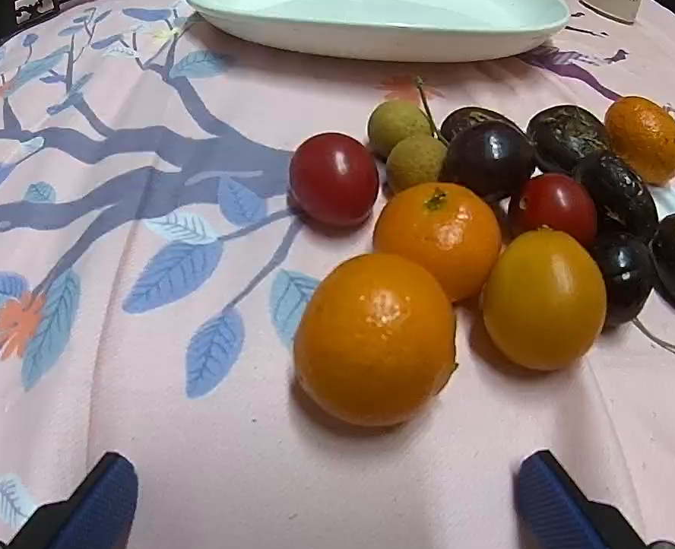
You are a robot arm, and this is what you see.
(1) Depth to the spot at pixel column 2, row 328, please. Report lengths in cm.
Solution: Depth: 13.1 centimeters.
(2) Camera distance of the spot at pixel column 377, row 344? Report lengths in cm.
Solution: Roughly 9.5 centimeters from the viewpoint.
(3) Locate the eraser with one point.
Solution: I can't spot any eraser.
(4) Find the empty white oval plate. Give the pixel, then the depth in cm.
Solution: column 379, row 4, 29.7 centimeters
